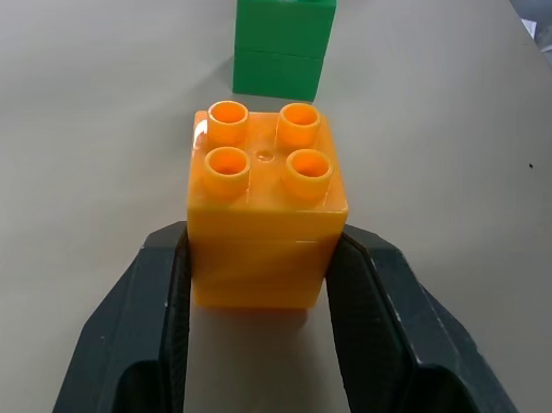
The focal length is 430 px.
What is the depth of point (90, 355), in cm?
6.2
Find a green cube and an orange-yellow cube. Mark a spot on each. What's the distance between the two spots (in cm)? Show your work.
Green cube: pixel (285, 27), depth ≈ 15.5 cm
Orange-yellow cube: pixel (264, 215), depth ≈ 8.5 cm
Offset in the image plane ≈ 6.9 cm
Depth offset = 15.5 − 8.5 = 7.0 cm
Distance = √(offset in the image plane² + depth offset²) = √(6.9² + 7.0²) = 9.8 cm
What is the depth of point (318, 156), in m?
0.09
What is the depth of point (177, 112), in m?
0.17
